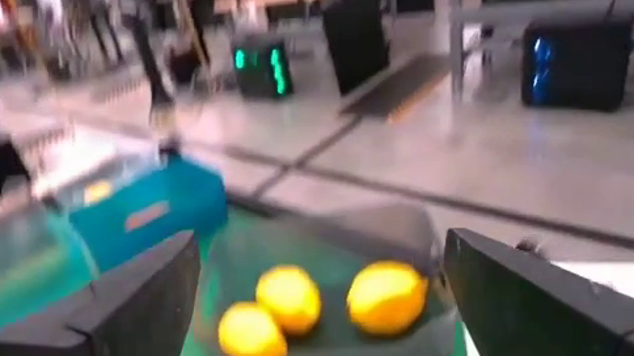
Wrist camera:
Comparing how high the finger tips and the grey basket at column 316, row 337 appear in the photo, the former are higher.
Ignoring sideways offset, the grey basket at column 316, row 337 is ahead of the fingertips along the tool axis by 0.22 meters.
